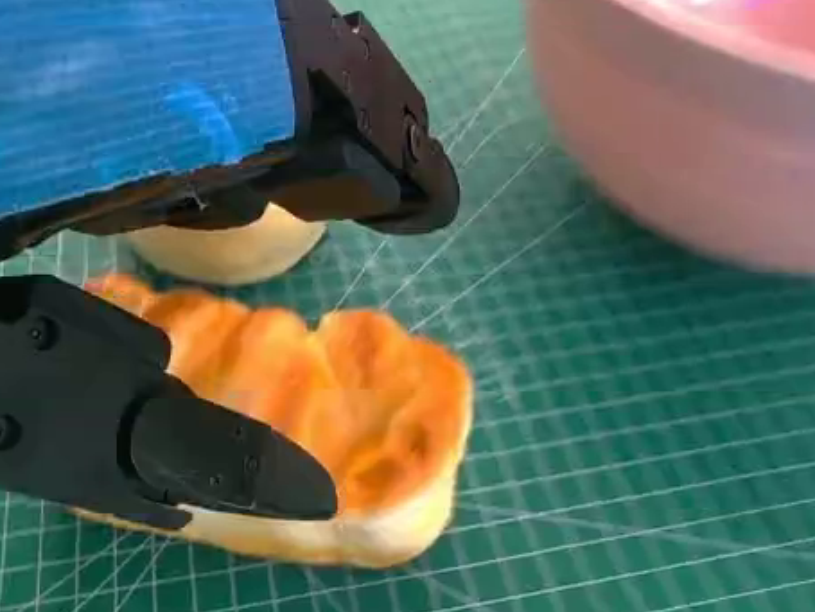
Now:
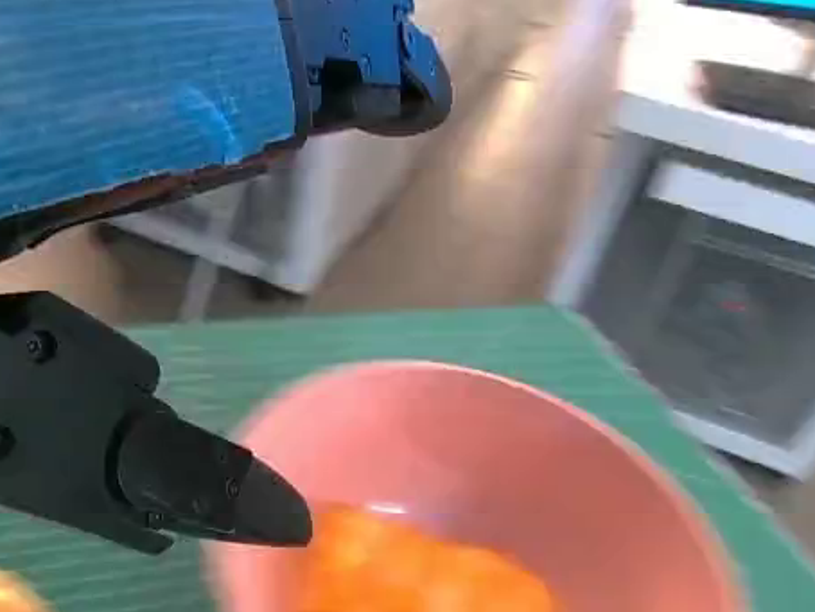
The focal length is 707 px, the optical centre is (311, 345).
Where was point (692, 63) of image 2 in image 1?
out of view
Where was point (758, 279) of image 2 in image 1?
out of view
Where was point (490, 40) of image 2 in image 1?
out of view
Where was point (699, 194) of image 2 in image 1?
out of view
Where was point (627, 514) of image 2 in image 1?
out of view
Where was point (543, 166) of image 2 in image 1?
out of view
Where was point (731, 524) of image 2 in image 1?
out of view
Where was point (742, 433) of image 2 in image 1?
out of view
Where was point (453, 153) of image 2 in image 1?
out of view
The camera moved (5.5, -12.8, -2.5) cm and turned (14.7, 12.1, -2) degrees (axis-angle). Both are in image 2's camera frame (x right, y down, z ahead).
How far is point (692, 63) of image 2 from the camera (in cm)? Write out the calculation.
Same point in image 1: out of view, so can't triangulate
Depth ≈ 107.9 cm
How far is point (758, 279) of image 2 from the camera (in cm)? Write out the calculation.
Same point in image 1: out of view, so can't triangulate
Depth ≈ 119.3 cm
